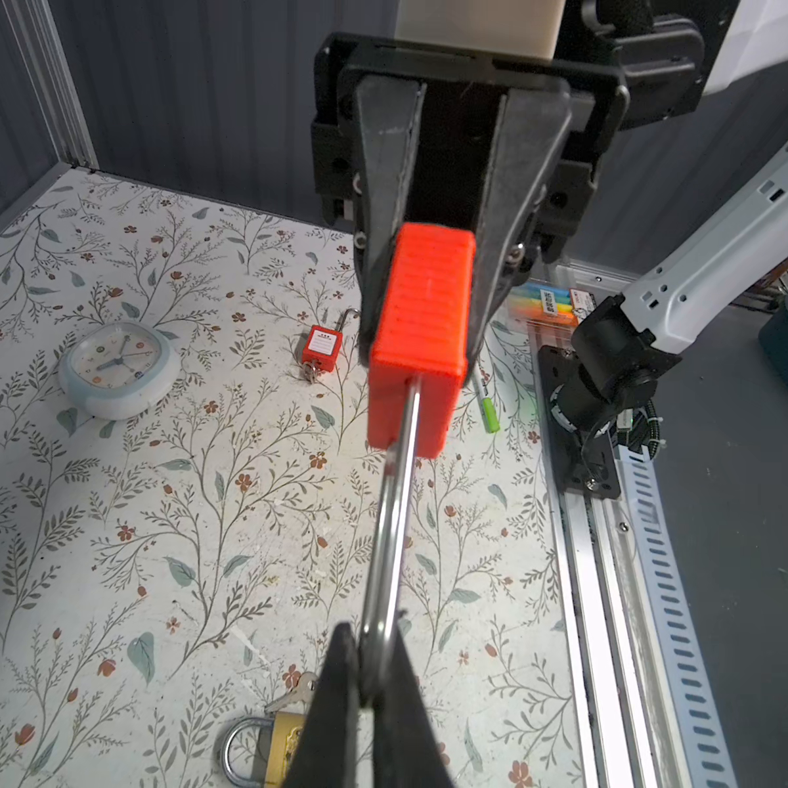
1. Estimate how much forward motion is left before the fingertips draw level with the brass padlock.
12.3 centimeters
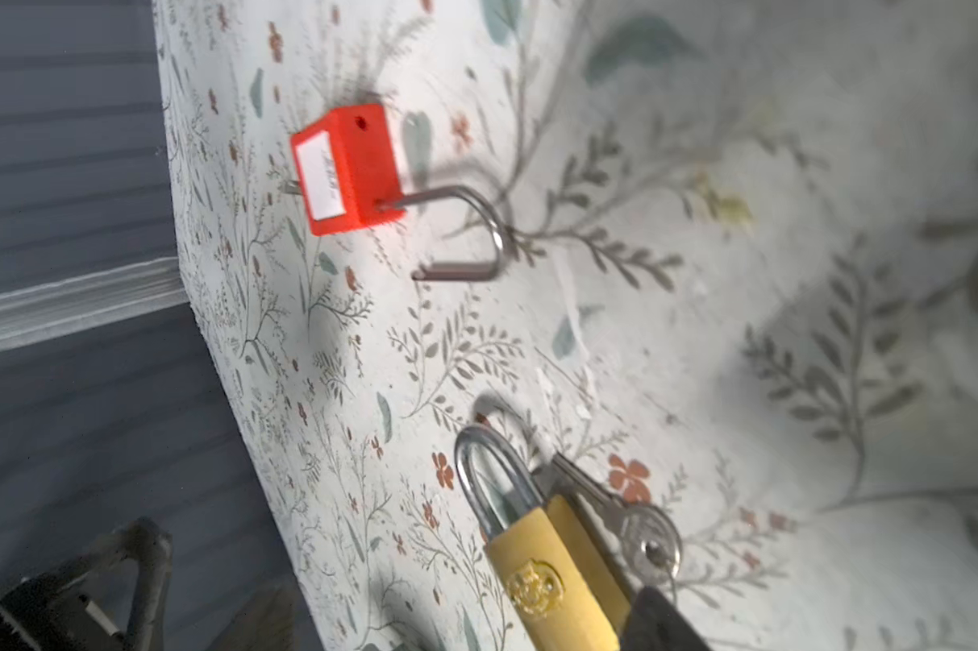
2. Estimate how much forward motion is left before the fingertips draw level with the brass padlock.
4.7 centimeters
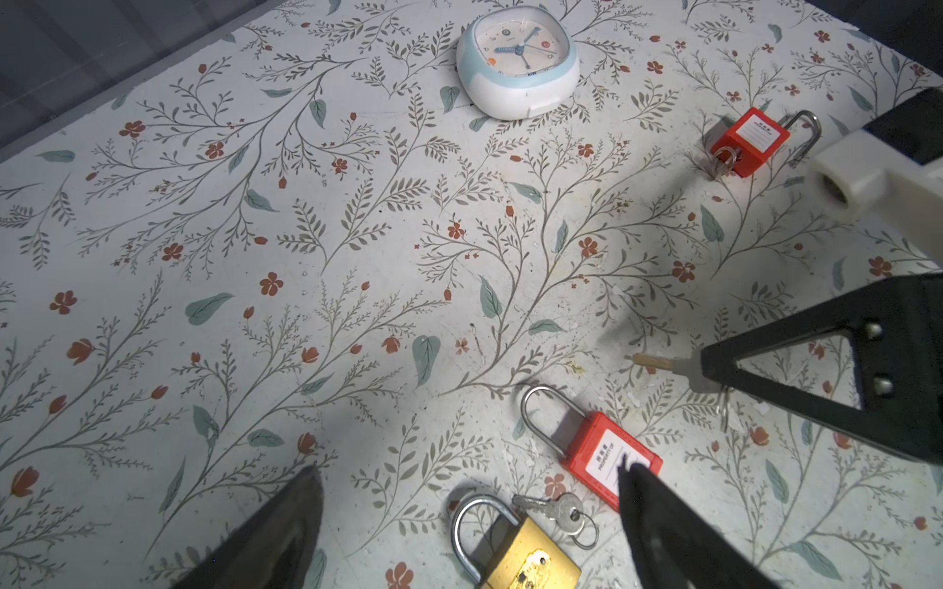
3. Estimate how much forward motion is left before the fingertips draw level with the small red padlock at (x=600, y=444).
7.9 centimeters
